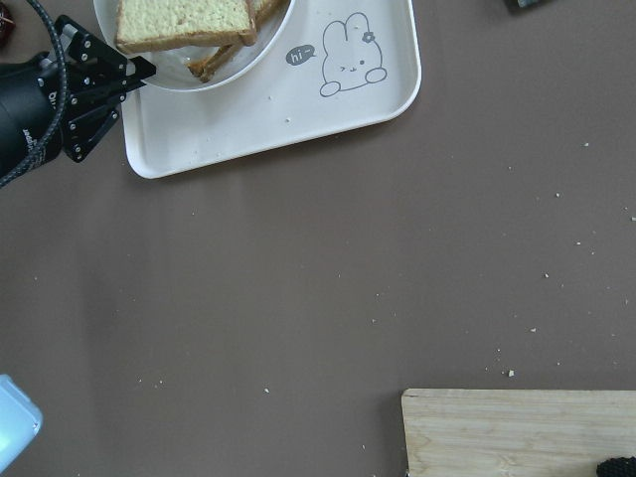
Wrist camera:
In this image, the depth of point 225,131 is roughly 43.8 cm.
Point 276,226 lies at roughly 41.7 cm from the camera.
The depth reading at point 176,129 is 46.3 cm.
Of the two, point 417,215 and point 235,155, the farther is point 235,155.
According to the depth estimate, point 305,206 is 40.5 cm from the camera.
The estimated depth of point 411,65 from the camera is 36.2 cm.
